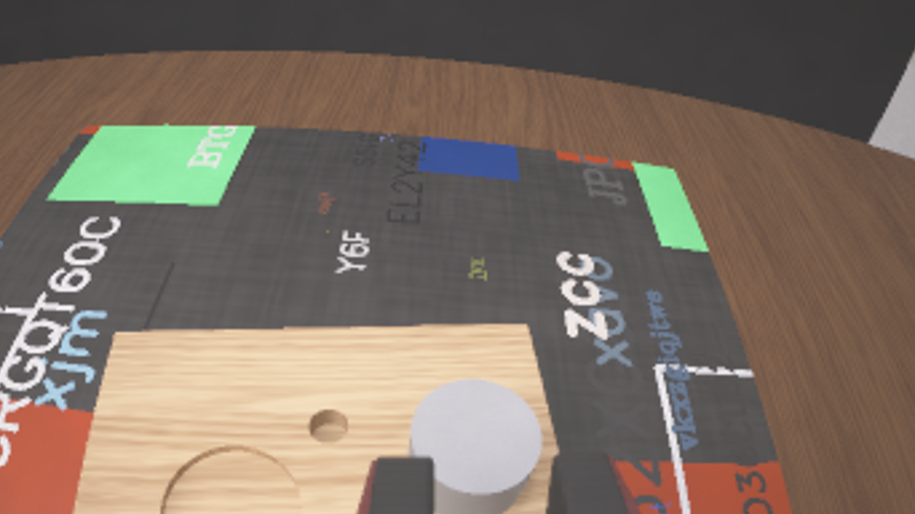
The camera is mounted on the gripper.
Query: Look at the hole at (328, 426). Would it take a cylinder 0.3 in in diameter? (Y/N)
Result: Y
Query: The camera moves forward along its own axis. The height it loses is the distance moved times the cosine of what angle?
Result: approximately 47°
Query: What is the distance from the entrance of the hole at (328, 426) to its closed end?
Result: approximately 0.4 in
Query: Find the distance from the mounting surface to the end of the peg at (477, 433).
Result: approximately 0.8 in
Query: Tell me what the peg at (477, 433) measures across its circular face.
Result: approximately 1.5 in
